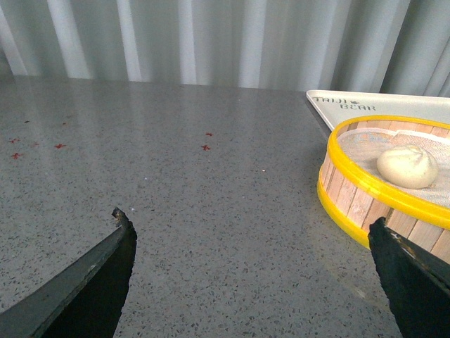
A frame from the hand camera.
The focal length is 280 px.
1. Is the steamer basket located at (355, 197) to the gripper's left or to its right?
right
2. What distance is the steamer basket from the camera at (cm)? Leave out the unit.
25.7
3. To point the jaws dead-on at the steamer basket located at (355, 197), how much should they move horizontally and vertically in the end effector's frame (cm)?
right by 11.2; down by 7.9
